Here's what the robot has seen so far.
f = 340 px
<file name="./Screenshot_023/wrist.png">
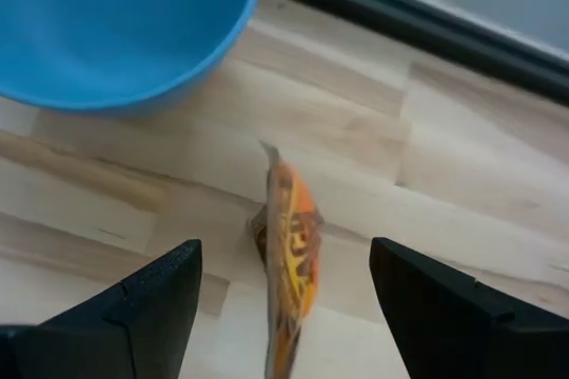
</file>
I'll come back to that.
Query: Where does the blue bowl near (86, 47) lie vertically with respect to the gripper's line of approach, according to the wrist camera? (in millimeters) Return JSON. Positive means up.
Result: {"up_mm": 68}
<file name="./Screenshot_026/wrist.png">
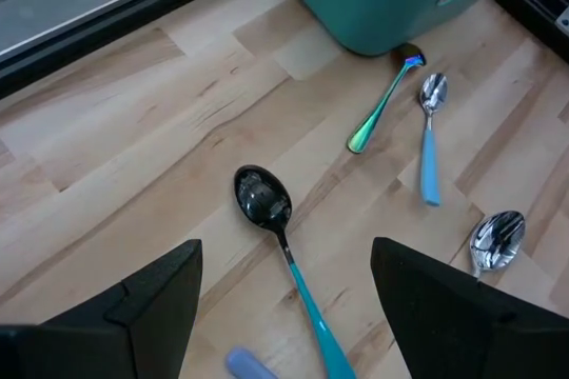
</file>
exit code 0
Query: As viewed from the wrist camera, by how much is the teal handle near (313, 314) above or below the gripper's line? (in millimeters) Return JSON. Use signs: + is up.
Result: {"up_mm": -120}
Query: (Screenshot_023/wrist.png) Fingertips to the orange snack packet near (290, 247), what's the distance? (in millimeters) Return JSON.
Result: {"estimate_mm": 8}
